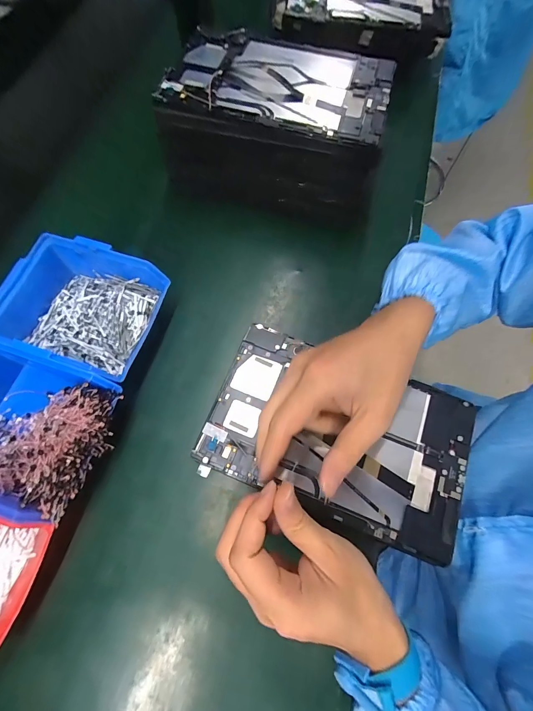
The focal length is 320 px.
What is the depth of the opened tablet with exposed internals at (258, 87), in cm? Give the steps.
Endpoints: (166, 72), (386, 116)
True span ≈ 25.3 cm
Span in pixels = √((386 − 166)² + (116 − 72)²) = 224 px
Depth = focal length × true span / span in pixels = 320 × 25.3 / 224 = 36.1 cm
